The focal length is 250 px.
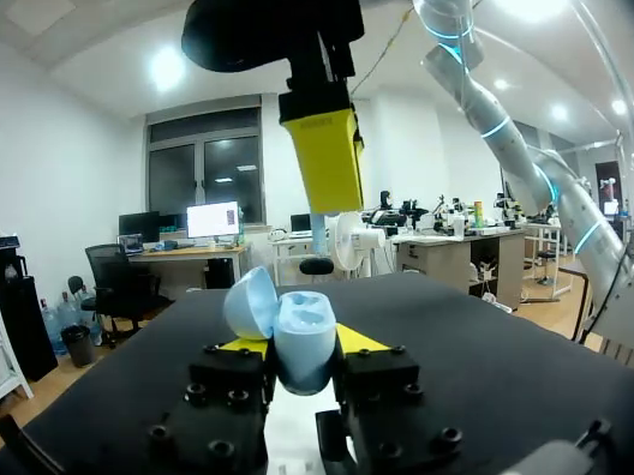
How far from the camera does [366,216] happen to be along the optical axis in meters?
1.900

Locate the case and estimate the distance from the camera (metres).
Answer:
[304, 331], 0.091 metres

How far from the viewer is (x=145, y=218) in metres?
2.325

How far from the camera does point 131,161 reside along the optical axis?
2520mm

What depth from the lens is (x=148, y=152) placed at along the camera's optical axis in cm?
265.3

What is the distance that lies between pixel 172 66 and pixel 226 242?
1886mm

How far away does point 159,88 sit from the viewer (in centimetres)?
201.4

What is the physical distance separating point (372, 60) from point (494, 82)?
5.275 ft

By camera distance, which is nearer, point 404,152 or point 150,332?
point 150,332

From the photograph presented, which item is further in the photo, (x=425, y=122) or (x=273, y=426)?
(x=425, y=122)

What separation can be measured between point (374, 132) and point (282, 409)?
304.5 cm

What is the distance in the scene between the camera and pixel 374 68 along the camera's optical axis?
224.2 cm

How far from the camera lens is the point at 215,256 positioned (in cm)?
192.9

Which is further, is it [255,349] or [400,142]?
[400,142]

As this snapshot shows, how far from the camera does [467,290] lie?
1574mm

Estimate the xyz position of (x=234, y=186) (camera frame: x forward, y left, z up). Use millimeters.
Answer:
(2780, 950, 591)

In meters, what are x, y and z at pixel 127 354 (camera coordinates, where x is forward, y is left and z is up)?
(0.276, 0.286, -0.184)

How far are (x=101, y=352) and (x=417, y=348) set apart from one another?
6.865 ft
